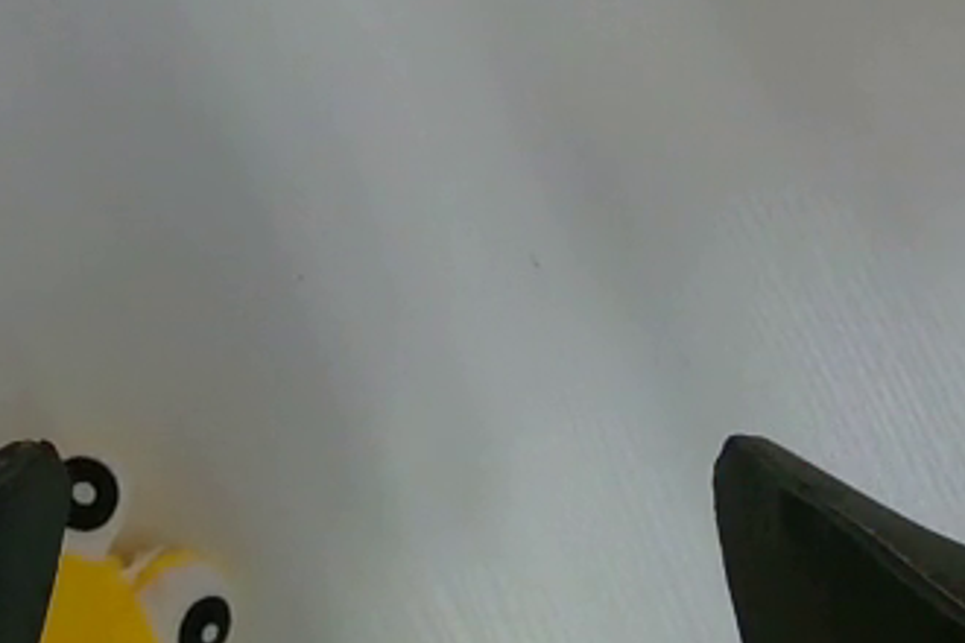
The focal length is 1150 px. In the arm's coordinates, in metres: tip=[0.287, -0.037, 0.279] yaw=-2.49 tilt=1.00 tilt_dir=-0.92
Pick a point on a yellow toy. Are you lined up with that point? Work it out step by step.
Yellow toy: at (133, 621)
Where the gripper would land if it went straight down: (391, 473)
Error right in the picture ~ -0.082 m
Error up in the picture ~ -0.046 m
Picture right, in the arm's axes = (cos(yaw), sin(yaw)) = (cos(-2.49), sin(-2.49)) = (-0.795, -0.606)
Picture up, in the arm's axes = (-sin(yaw), cos(yaw)) = (0.606, -0.795)
Move = error right * picture right + error up * picture up = -0.082 * (-0.795, -0.606) + (-0.046) * (0.606, -0.795) = (0.037, 0.086) m
Target = tip + move = (0.287, -0.037) + (0.037, 0.086) = (0.324, 0.049) m
Length of the move = sqrt(0.037**2 + 0.086**2) = 0.094 m
Lined up (within 0.02 m)? 0.094 >= 0.02, so no
